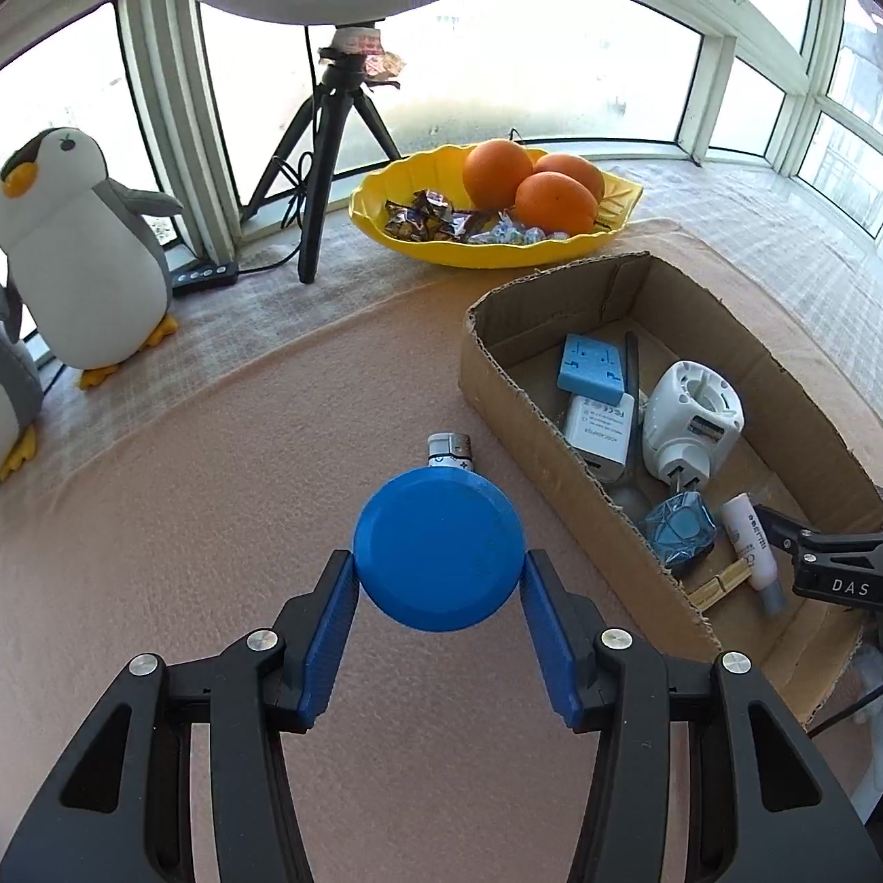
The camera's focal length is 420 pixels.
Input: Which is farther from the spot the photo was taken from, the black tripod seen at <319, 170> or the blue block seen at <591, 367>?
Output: black tripod
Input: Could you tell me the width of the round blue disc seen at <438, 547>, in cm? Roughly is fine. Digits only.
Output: 5
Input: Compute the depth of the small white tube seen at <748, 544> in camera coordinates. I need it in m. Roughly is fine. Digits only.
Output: 0.18
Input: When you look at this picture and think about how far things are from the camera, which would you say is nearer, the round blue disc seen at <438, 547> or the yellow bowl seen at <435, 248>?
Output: round blue disc
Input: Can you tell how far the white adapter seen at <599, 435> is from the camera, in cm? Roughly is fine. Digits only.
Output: 20
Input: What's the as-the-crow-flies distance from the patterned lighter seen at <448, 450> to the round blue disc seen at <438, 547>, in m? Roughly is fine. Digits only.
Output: 0.11
